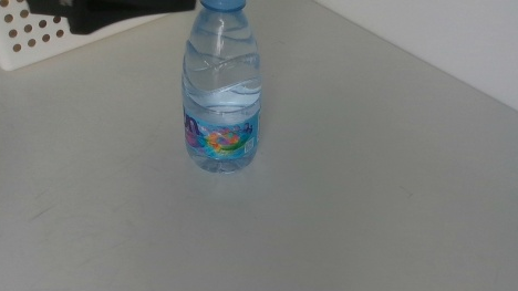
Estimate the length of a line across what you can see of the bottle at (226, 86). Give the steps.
Physical size ~ 6.2 cm
Edge pixels: (183, 86), (260, 86)
Apparent size = 260 - 183 = 77 px
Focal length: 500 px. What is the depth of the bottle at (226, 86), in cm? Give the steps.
Depth = focal length * physical size / apparent size = 500 * 6.2 / 77 = 40.3 cm
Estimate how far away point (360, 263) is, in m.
0.410
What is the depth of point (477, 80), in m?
0.621
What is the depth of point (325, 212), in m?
0.441
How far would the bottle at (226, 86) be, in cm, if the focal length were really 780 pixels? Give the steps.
Depth = focal length * physical size / apparent size = 780 * 6.2 / 77 = 62.8 cm
